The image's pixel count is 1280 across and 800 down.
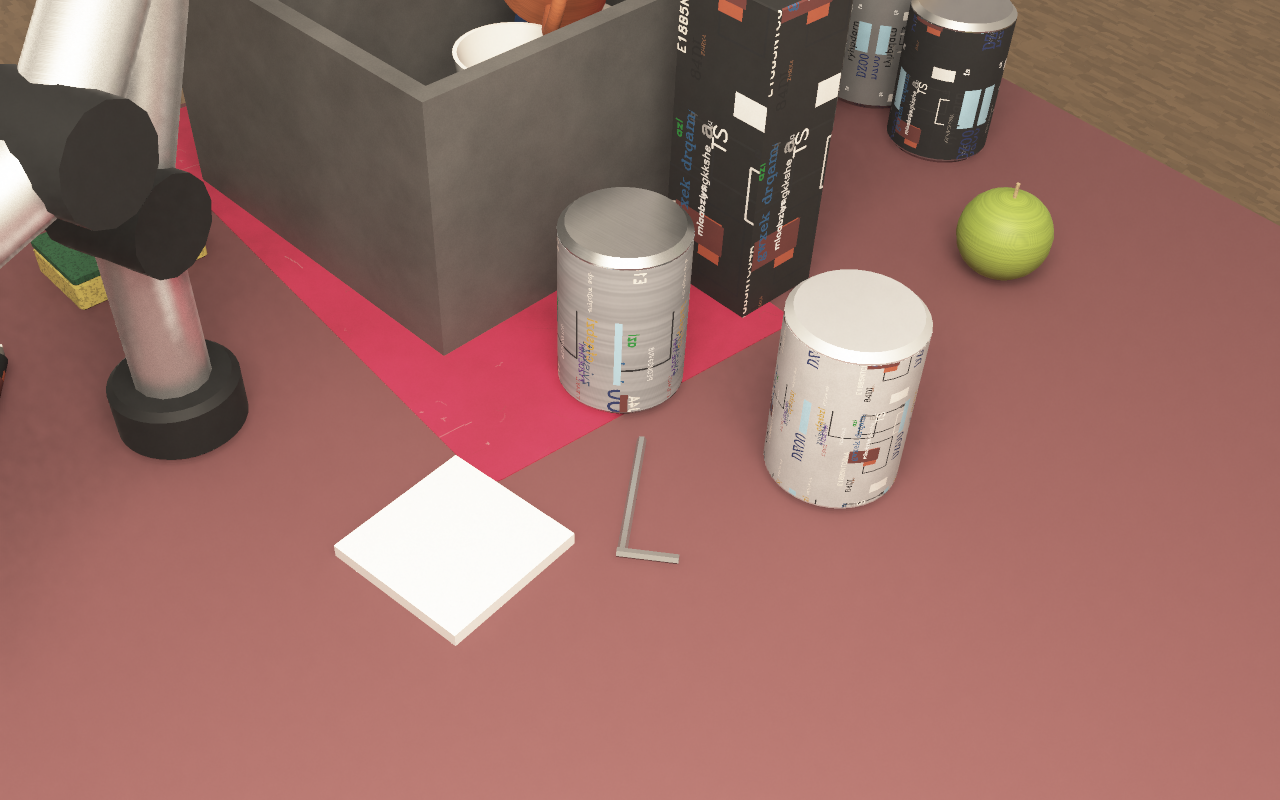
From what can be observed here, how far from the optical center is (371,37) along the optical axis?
3.047 ft

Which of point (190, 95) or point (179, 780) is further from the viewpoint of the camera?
point (190, 95)

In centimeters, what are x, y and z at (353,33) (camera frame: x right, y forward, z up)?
(-20.3, 91.5, 26.0)

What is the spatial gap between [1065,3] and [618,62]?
105.67 inches

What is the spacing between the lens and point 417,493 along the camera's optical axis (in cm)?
67.7

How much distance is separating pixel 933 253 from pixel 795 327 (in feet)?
0.89

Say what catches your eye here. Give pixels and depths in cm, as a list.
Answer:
- can (845, 386): 62.8 cm
- hex key (629, 515): 67.6 cm

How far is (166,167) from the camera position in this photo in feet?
2.01

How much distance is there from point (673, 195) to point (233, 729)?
16.07 inches

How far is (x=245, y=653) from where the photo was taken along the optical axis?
60.9cm

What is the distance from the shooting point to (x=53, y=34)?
19.92 inches

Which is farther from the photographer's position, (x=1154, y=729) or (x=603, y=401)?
(x=603, y=401)

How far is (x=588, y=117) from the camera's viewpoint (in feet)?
2.48

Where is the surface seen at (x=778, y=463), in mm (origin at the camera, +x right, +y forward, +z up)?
(74, 689, -34)

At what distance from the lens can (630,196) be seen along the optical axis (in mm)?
706

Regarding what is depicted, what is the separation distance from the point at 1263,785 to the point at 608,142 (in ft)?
1.61

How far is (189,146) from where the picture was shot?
0.93 m

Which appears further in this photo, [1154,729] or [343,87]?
[343,87]
